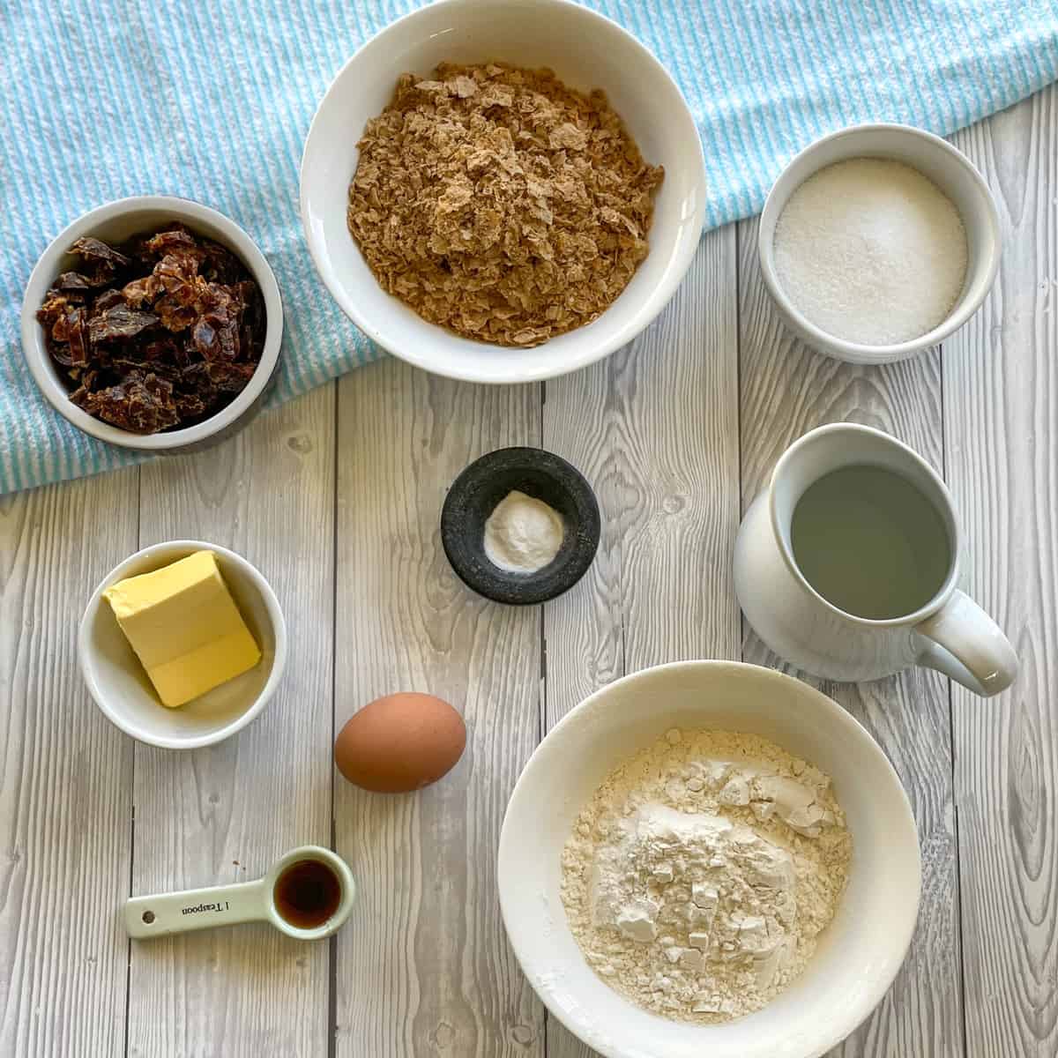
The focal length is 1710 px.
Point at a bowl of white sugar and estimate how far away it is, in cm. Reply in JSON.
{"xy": [879, 243], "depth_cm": 70.3}
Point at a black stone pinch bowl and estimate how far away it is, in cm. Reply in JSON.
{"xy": [483, 502], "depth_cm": 72.1}
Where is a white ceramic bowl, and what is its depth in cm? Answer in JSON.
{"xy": [120, 231], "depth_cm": 70.5}
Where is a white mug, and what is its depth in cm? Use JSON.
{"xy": [834, 626], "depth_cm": 65.7}
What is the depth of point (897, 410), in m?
0.739
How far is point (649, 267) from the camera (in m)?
0.697
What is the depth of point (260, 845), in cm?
72.0
